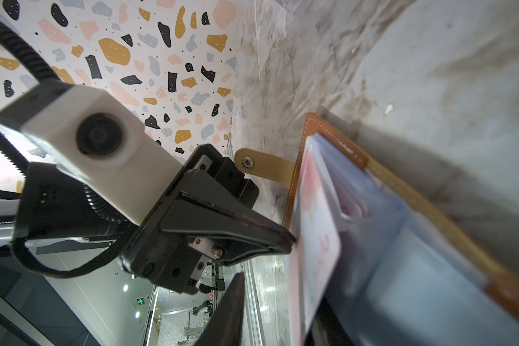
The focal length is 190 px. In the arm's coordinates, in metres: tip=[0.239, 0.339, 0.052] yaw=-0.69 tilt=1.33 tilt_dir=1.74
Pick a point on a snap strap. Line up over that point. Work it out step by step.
Snap strap: pixel (263, 166)
Going straight down, the gripper lands at: (331, 274)
Offset right in the picture ≈ -0.046 m
Offset up in the picture ≈ 0.066 m
Picture right, in the arm's axes = (cos(yaw), sin(yaw)) = (cos(-0.69), sin(-0.69)) = (0.771, -0.637)
Picture up, in the arm's axes = (-sin(yaw), cos(yaw)) = (0.637, 0.771)
Move = offset right · picture right + offset up · picture up = -0.046 · (0.771, -0.637) + 0.066 · (0.637, 0.771) = (0.007, 0.080) m
Goal = tip + move = (0.239, 0.339) + (0.007, 0.080) = (0.246, 0.419) m
Distance to move = √(0.007² + 0.080²) = 0.080 m
Already lined up (within 0.02 m)? 0.080 ≥ 0.02, so no
